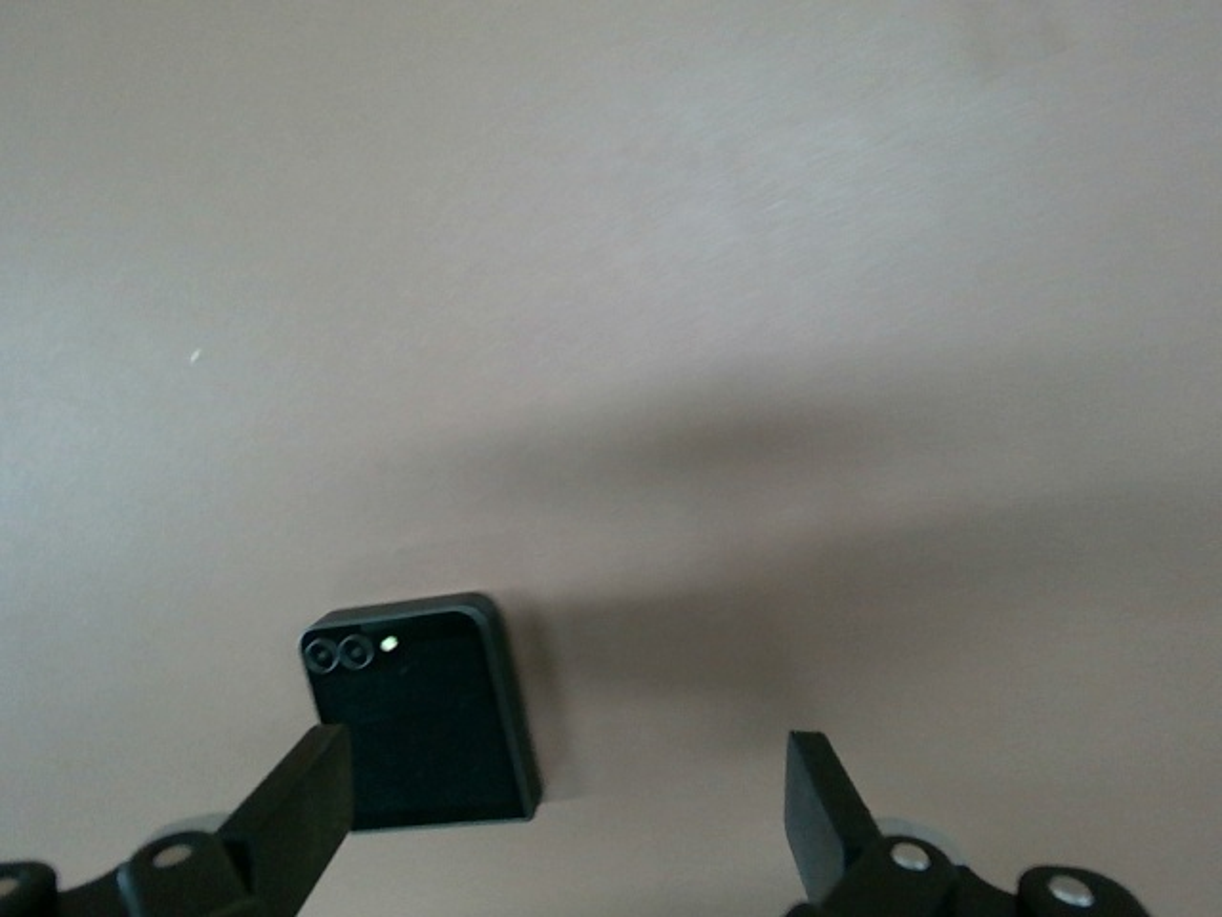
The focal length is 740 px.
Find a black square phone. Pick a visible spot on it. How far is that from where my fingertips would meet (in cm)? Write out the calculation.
Where the fingertips would meet: pixel (570, 746), depth ~ 16.4 cm
Black square phone: pixel (417, 679), depth ~ 25.5 cm
Forward = object depth - fingertip depth = 25.5 - 16.4 = 9.1 cm
Right of the fingertips ~ -5.9 cm
Down from the fingertips ~ 1.1 cm
Total distance = sqrt(forward**2 + right**2 + down**2) = sqrt(9.1**2 + (-5.9)**2 + 1.1**2) = 10.9 cm
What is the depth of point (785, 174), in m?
0.218
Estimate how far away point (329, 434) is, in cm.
25.7
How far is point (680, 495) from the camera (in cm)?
24.3
